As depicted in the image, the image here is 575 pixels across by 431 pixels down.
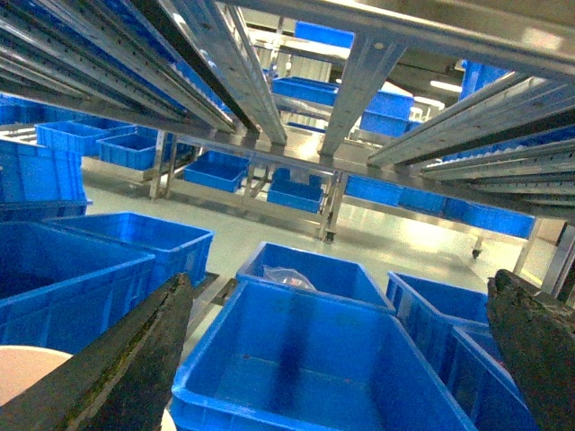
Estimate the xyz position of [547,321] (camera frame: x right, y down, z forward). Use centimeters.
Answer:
(5.4, 2.1, 7.7)

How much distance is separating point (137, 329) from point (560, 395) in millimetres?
89

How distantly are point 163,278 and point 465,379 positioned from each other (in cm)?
66.4

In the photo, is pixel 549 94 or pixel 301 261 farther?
pixel 301 261

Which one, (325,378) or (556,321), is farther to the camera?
(325,378)

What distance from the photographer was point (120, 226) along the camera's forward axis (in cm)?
113.9

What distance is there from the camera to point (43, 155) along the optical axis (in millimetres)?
986

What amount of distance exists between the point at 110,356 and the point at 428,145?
69.0cm

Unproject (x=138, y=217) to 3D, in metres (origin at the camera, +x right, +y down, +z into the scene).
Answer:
(-0.515, -0.020, 1.187)

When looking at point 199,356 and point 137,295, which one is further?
point 137,295

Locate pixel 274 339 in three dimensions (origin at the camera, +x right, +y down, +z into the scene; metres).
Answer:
(-0.043, 0.242, 0.751)

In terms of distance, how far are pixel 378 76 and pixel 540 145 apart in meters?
0.307

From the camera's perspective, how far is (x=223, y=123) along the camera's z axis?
3.341 feet

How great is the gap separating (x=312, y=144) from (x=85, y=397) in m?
1.114

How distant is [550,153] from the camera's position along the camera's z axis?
1.689 feet

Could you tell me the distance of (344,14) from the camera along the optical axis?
212 mm

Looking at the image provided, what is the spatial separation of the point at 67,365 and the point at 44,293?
0.502 metres

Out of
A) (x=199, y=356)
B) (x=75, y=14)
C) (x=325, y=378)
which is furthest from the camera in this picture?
(x=325, y=378)

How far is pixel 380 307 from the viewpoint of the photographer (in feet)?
2.465

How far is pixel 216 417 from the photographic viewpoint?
358mm

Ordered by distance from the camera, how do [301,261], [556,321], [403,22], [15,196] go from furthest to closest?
1. [301,261]
2. [15,196]
3. [403,22]
4. [556,321]

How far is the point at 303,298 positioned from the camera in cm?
74.8

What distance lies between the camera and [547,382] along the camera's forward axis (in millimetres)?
77
